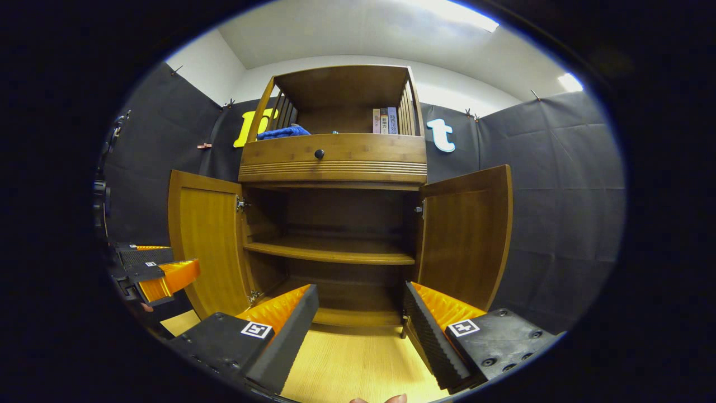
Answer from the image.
the shoe cabinet seen at (333, 162) z distance from camera - 17.7 in
camera depth of the spot at pixel (448, 87) - 42.8 in
farther target (the spot at pixel (259, 206), the blue cloth seen at (281, 132)) - the spot at pixel (259, 206)
closest to lens, the spot at pixel (472, 221) or the spot at pixel (244, 106) - the spot at pixel (472, 221)
more remote of the spot at pixel (344, 141) and the spot at pixel (253, 266) - the spot at pixel (253, 266)
the spot at pixel (239, 165) z-depth - 33.0 in
